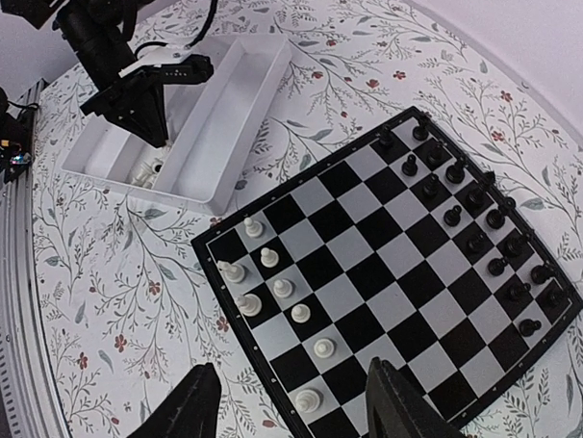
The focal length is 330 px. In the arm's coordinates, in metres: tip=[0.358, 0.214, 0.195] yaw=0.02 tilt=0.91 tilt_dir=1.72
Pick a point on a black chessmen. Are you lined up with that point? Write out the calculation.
Black chessmen: pixel (410, 167)
Going straight down, the gripper lands at: (326, 366)
Offset right in the image ≈ 0.092 m
Offset up in the image ≈ 0.173 m
Image right, in the arm's axes = (cos(yaw), sin(yaw)) = (cos(0.02), sin(0.02)) = (1.000, 0.020)
Image up, in the arm's axes = (-sin(yaw), cos(yaw)) = (-0.020, 1.000)
Move = offset right × image right + offset up × image up = 0.092 × (1.000, 0.020) + 0.173 × (-0.020, 1.000) = (0.089, 0.175) m
Target = tip + move = (0.358, 0.214) + (0.089, 0.175) = (0.447, 0.389) m
Distance to move = √(0.089² + 0.175²) = 0.196 m
Lined up (within 0.02 m)? 0.196 ≥ 0.02, so no
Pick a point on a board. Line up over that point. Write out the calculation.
Board: pixel (392, 282)
Going straight down, the gripper lands at: (326, 366)
Offset right in the image ≈ 0.059 m
Offset up in the image ≈ 0.066 m
Image right, in the arm's axes = (cos(yaw), sin(yaw)) = (cos(0.02), sin(0.02)) = (1.000, 0.020)
Image up, in the arm's axes = (-sin(yaw), cos(yaw)) = (-0.020, 1.000)
Move = offset right × image right + offset up × image up = 0.059 × (1.000, 0.020) + 0.066 × (-0.020, 1.000) = (0.058, 0.067) m
Target = tip + move = (0.358, 0.214) + (0.058, 0.067) = (0.416, 0.281) m
Distance to move = √(0.058² + 0.067²) = 0.089 m
Lined up already (within 0.02 m)? 0.089 ≥ 0.02, so no
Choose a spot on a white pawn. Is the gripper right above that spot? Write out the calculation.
White pawn: pixel (253, 226)
Going straight down, the gripper lands at: (326, 366)
Offset right in the image ≈ -0.059 m
Offset up in the image ≈ 0.125 m
Image right, in the arm's axes = (cos(yaw), sin(yaw)) = (cos(0.02), sin(0.02)) = (1.000, 0.020)
Image up, in the arm's axes = (-sin(yaw), cos(yaw)) = (-0.020, 1.000)
Move = offset right × image right + offset up × image up = -0.059 × (1.000, 0.020) + 0.125 × (-0.020, 1.000) = (-0.061, 0.124) m
Target = tip + move = (0.358, 0.214) + (-0.061, 0.124) = (0.297, 0.338) m
Distance to move = √((-0.061)² + 0.124²) = 0.138 m
Lined up (within 0.02 m)? 0.138 ≥ 0.02, so no
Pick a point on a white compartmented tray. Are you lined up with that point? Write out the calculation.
White compartmented tray: pixel (215, 116)
Going straight down, the gripper lands at: (326, 366)
Offset right in the image ≈ -0.123 m
Offset up in the image ≈ 0.295 m
Image right, in the arm's axes = (cos(yaw), sin(yaw)) = (cos(0.02), sin(0.02)) = (1.000, 0.020)
Image up, in the arm's axes = (-sin(yaw), cos(yaw)) = (-0.020, 1.000)
Move = offset right × image right + offset up × image up = -0.123 × (1.000, 0.020) + 0.295 × (-0.020, 1.000) = (-0.129, 0.293) m
Target = tip + move = (0.358, 0.214) + (-0.129, 0.293) = (0.229, 0.507) m
Distance to move = √((-0.129)² + 0.293²) = 0.320 m
Lined up (within 0.02 m)? 0.320 ≥ 0.02, so no
